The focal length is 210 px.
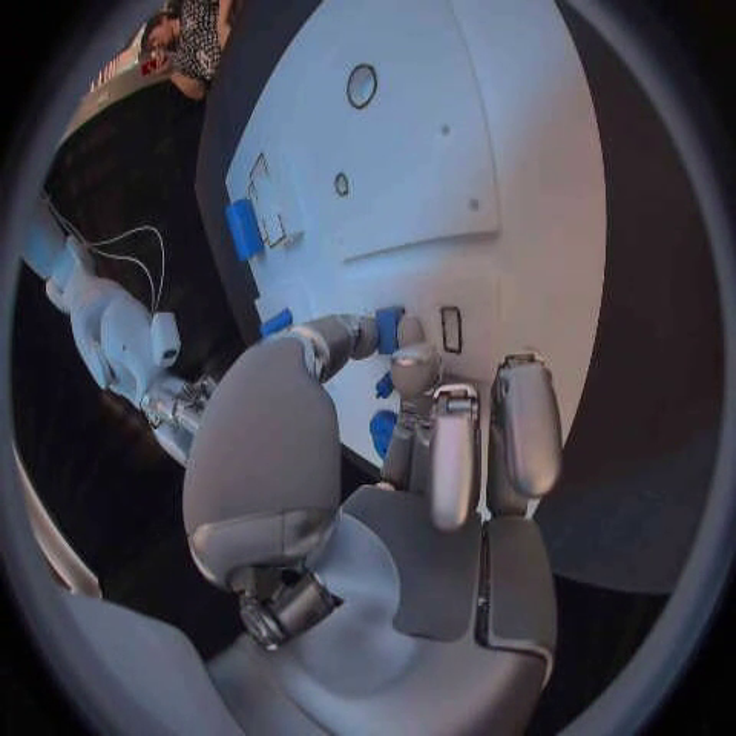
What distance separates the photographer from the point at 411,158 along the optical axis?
85mm

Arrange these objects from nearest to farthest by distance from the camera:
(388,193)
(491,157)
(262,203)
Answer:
(491,157), (388,193), (262,203)

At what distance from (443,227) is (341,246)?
7.7 cm

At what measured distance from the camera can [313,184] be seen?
0.130 metres

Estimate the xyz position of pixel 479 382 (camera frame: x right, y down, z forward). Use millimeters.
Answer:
(66, 7, 117)

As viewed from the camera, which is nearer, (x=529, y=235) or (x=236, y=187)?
(x=529, y=235)

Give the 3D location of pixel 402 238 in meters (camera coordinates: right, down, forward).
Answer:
(0.017, -0.059, 0.109)

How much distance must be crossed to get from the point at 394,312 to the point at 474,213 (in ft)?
0.215

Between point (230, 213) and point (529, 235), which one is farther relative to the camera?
point (230, 213)

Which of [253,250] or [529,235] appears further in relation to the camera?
[253,250]

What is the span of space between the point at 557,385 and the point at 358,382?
0.565 ft

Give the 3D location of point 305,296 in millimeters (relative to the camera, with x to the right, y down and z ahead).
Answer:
(-67, -58, 202)

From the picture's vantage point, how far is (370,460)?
11.32 inches

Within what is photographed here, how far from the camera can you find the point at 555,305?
0.249ft

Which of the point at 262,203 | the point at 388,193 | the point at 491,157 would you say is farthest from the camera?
the point at 262,203

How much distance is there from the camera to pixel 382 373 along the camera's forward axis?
18.3 centimetres

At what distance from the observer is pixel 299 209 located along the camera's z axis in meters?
0.154

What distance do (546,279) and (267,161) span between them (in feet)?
0.701

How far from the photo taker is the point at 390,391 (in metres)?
0.172

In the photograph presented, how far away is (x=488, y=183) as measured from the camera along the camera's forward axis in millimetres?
71

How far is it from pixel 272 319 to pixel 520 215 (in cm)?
23.3

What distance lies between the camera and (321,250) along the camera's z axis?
6.27 inches

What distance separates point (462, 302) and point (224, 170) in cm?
36.2
